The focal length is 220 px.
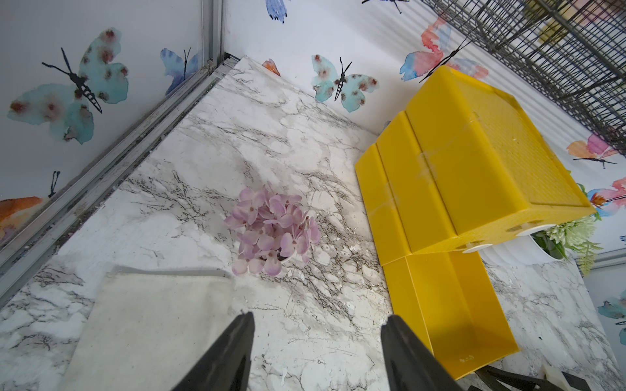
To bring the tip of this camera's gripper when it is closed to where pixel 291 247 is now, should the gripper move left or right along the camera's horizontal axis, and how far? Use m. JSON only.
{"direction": "left", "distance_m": 0.025}

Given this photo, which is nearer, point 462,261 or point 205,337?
point 205,337

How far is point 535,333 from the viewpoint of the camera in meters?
0.46

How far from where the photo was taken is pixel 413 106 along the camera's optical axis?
32.2 cm

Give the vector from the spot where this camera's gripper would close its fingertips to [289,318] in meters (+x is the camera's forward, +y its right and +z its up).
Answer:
(0.196, -0.036, -0.098)

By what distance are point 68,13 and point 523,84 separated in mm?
670

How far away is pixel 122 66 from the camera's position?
0.31 meters

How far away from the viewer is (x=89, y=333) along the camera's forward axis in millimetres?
207

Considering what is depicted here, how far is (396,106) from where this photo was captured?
492 millimetres

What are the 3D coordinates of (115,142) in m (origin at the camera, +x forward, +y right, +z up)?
(0.338, -0.309, 0.083)

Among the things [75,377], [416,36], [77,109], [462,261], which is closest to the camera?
[75,377]

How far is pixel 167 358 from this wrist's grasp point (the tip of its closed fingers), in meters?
0.22

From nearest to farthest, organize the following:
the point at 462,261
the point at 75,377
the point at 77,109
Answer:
the point at 75,377 < the point at 77,109 < the point at 462,261

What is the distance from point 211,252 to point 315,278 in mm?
151

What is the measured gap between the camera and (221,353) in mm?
68

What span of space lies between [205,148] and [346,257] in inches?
11.12

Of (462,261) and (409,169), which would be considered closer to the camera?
(409,169)

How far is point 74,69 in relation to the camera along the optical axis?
10.11 inches

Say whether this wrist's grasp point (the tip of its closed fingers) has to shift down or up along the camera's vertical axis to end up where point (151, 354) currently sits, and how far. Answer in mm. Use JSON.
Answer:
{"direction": "down", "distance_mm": 92}

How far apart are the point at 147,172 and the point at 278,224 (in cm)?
21.5

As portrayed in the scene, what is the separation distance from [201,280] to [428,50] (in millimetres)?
504

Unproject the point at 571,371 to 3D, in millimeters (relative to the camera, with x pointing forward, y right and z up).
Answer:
(453, 532, -336)

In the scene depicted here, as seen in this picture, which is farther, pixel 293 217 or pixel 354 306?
pixel 354 306

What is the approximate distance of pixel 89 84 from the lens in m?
0.28

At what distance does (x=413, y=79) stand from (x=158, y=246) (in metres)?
0.51

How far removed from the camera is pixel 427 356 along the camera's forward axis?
0.07m

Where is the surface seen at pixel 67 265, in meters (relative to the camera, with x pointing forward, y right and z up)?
(0.228, -0.260, -0.064)
